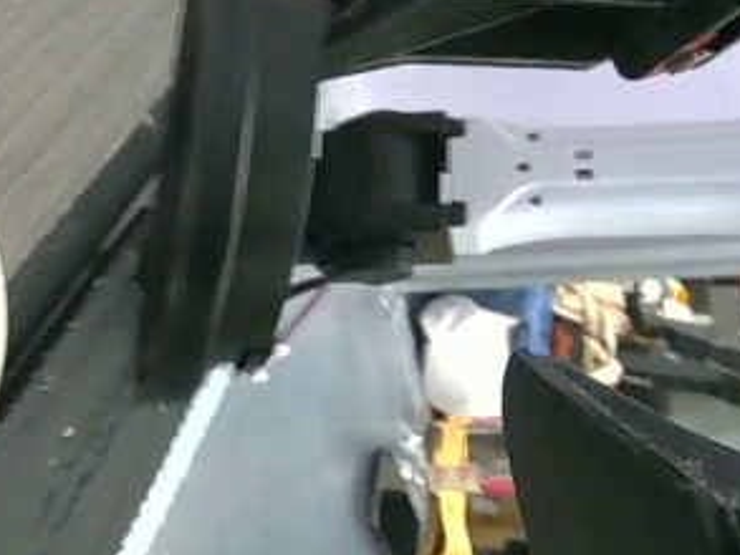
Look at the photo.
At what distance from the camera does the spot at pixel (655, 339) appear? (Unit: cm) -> roughly 151.3 cm
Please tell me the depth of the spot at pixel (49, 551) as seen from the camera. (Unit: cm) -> roughly 41.7 cm
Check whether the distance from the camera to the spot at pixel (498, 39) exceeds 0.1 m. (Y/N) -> Y
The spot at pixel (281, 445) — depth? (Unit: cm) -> roughly 67.3 cm
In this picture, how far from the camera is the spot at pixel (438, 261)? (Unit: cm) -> roughly 52.6 cm
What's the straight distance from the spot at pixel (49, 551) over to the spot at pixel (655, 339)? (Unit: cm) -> roughly 122.7 cm
